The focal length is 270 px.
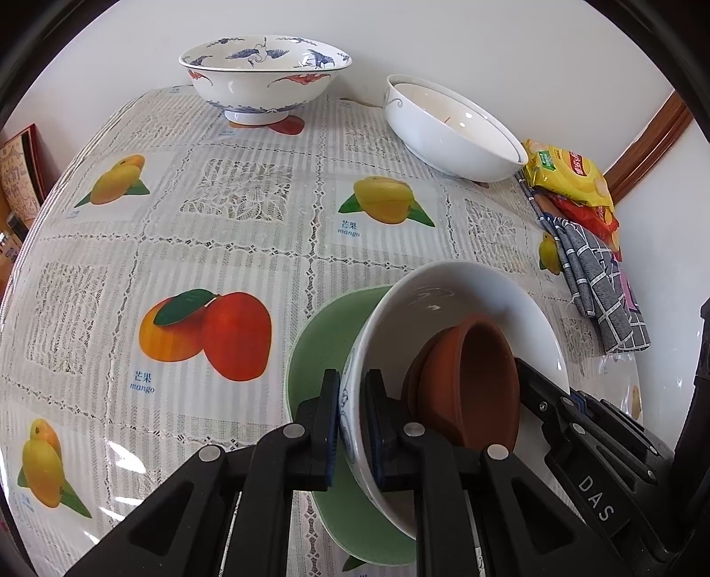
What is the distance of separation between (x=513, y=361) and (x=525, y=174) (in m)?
0.379

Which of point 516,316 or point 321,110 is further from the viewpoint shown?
point 321,110

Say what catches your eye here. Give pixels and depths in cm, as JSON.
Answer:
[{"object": "stacked bowls", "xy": [448, 132], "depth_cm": 20.1}, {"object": "white bowl", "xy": [466, 284], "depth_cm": 12.5}]

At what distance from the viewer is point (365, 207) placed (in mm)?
207

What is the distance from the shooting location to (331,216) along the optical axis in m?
0.196

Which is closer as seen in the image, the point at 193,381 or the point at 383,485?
the point at 383,485

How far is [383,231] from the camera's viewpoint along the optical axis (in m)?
0.207

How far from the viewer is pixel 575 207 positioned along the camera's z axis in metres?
0.334

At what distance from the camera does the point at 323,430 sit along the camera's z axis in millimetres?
80

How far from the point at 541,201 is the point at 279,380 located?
0.439 meters

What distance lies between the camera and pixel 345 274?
0.598 feet

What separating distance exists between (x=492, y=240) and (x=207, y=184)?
27.2 centimetres

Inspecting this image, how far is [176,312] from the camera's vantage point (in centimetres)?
13.9

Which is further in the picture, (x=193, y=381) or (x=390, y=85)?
(x=390, y=85)

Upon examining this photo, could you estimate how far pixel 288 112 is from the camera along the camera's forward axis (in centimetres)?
25.3

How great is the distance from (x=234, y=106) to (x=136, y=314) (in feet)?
0.646

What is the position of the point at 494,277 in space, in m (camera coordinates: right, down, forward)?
(0.071, -0.015, 0.121)

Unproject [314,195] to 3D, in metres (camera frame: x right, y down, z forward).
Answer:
(-0.028, -0.090, 0.201)
